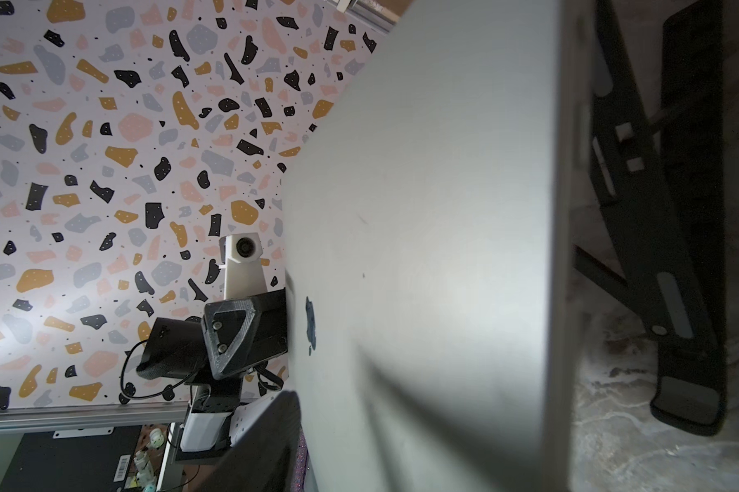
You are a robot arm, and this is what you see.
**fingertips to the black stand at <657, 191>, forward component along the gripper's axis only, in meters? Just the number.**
0.076

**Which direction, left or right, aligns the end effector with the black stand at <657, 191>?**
right

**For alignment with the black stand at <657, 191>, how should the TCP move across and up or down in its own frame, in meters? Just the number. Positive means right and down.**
[0.140, -0.048]

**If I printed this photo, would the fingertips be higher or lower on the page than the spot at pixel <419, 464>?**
higher

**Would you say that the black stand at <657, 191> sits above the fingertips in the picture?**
yes

